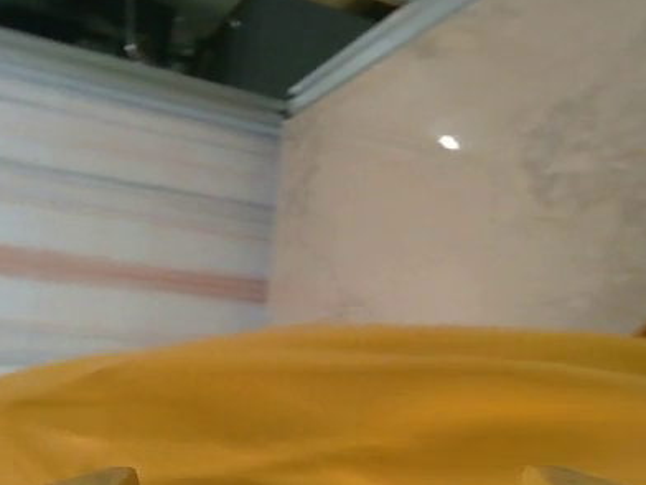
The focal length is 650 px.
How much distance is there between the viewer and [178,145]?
2.851 ft

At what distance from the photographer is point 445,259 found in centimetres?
51.9

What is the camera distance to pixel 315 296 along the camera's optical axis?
71.9 centimetres

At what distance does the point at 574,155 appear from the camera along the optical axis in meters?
0.415

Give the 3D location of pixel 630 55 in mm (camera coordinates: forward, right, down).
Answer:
(388, 183, -111)

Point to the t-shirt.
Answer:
[379, 400]

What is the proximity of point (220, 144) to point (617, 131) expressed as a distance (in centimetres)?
60.0

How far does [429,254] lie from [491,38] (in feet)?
0.579

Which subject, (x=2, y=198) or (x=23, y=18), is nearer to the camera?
(x=2, y=198)

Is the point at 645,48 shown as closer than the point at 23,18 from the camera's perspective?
Yes

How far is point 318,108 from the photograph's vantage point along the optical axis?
78.2 centimetres

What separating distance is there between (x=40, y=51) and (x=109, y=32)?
10.111ft

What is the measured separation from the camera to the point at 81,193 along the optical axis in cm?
81.0

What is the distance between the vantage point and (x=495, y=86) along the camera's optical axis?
1.627ft

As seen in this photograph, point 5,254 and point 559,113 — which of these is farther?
point 5,254

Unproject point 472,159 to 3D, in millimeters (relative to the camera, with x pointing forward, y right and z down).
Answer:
(508, 116, -65)

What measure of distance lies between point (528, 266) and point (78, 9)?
11.957 ft

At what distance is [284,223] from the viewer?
0.826 meters
